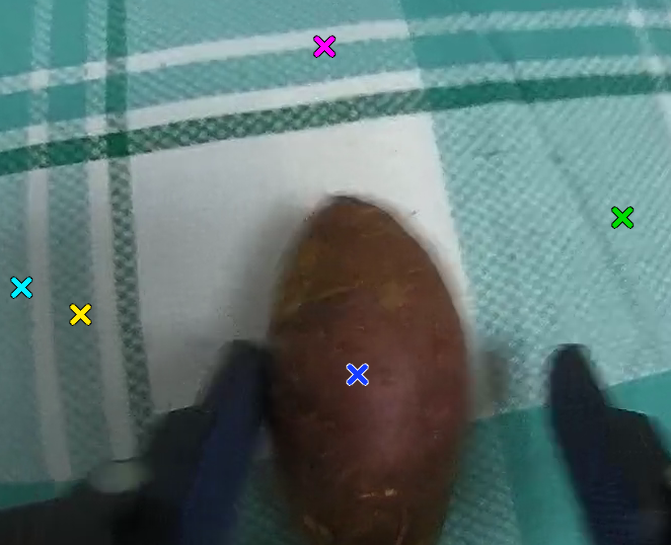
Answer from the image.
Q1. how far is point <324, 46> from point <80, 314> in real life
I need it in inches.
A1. My estimate is 3.6 inches.

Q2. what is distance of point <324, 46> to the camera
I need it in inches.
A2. Its depth is about 6.2 inches.

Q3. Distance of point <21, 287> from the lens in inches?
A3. Roughly 5.6 inches from the viewpoint.

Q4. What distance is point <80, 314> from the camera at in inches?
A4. I'd estimate 5.5 inches.

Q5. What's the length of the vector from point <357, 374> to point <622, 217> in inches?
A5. Straight line: 3.6 inches.

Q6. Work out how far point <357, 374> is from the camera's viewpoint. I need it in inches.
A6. Maybe 4.0 inches.

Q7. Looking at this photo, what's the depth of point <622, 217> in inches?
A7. 5.9 inches from the camera.

